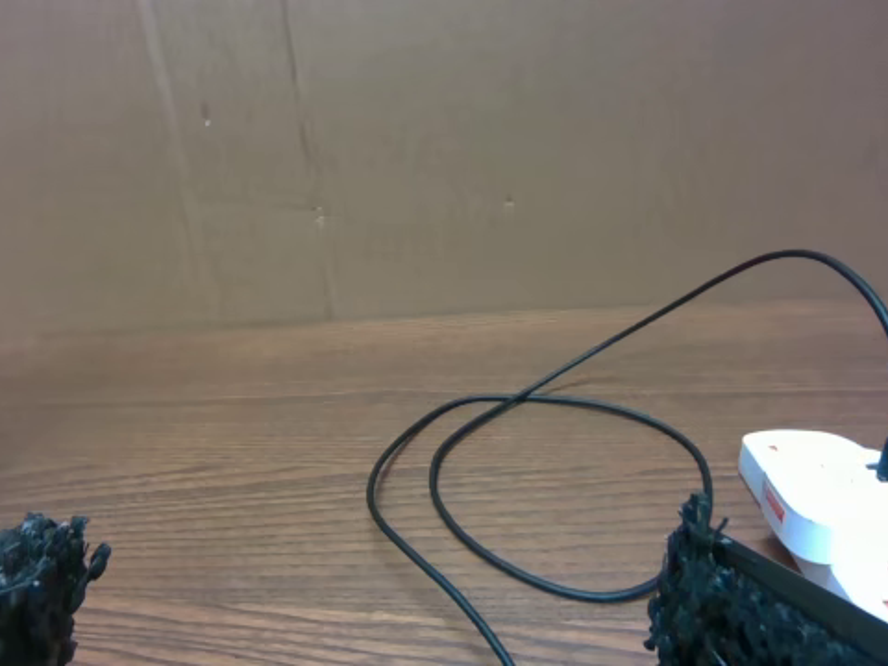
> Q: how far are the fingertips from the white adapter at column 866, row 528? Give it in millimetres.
279 mm
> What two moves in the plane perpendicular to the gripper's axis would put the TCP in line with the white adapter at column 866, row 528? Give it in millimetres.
216 mm right and 118 mm down
